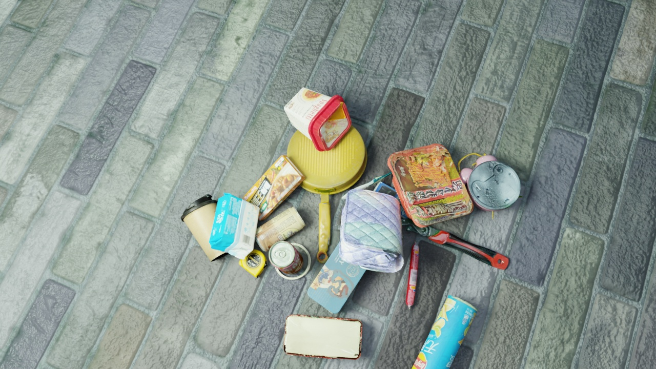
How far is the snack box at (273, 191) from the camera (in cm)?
111.9
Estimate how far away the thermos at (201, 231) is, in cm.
110.4
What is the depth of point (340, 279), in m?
1.030
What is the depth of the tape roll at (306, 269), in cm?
110.4
